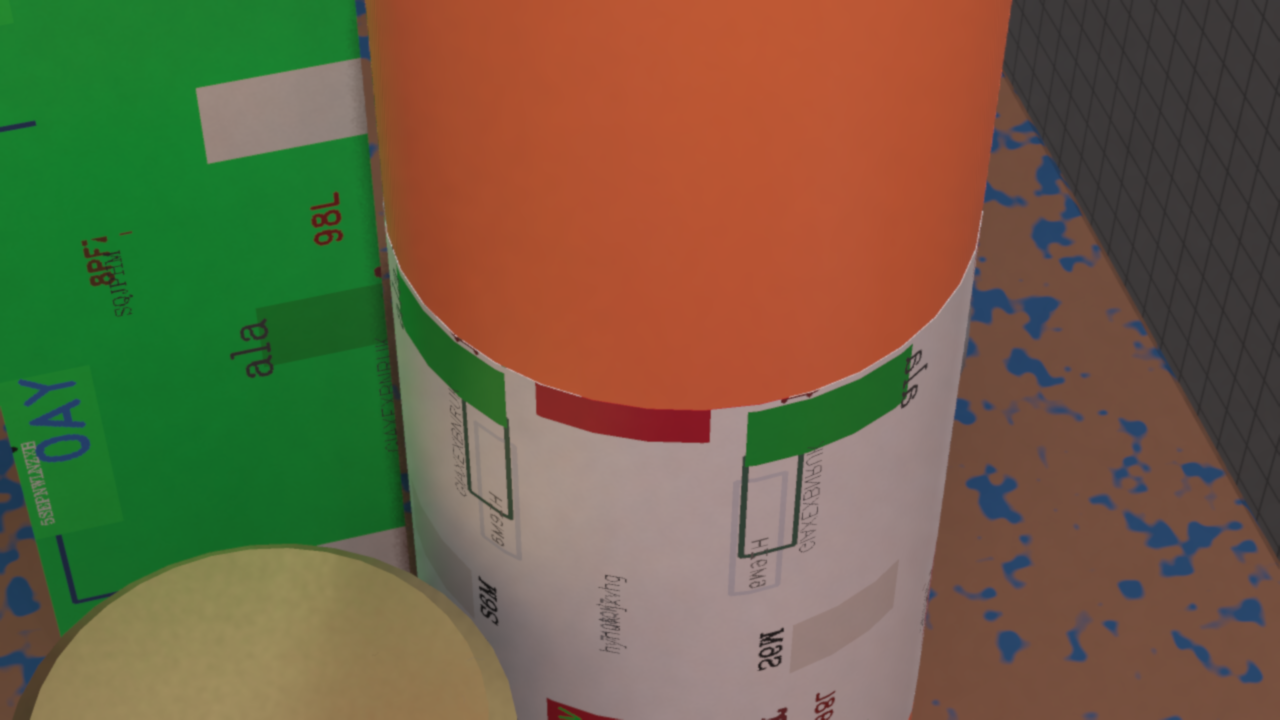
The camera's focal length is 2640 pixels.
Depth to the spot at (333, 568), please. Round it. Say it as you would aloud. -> Forty centimetres
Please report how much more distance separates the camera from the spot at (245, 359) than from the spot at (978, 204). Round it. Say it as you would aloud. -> Ten centimetres
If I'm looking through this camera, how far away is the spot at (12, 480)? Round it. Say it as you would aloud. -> Fifty-five centimetres
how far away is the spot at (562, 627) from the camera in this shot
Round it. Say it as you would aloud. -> Forty centimetres
